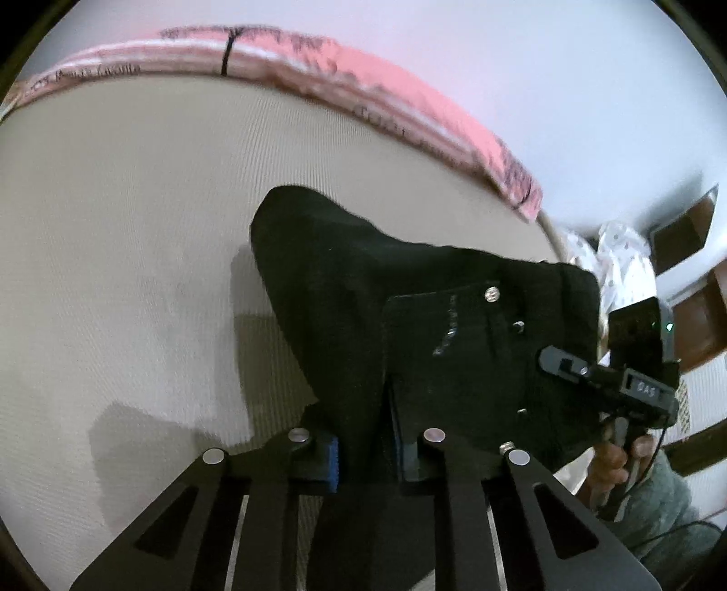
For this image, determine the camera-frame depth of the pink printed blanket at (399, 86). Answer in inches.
The pink printed blanket at (399, 86) appears at a camera distance of 11.2 in.
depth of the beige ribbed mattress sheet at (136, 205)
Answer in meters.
The camera sees the beige ribbed mattress sheet at (136, 205) at a depth of 0.146 m.
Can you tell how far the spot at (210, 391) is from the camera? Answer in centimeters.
The spot at (210, 391) has a depth from the camera of 14.1 cm.
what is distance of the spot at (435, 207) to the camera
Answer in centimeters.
From the lens, the spot at (435, 207) is about 33.6 cm away.
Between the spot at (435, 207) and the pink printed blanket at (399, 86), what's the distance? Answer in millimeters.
The spot at (435, 207) and the pink printed blanket at (399, 86) sit about 178 mm from each other.
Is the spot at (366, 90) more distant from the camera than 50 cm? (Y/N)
N
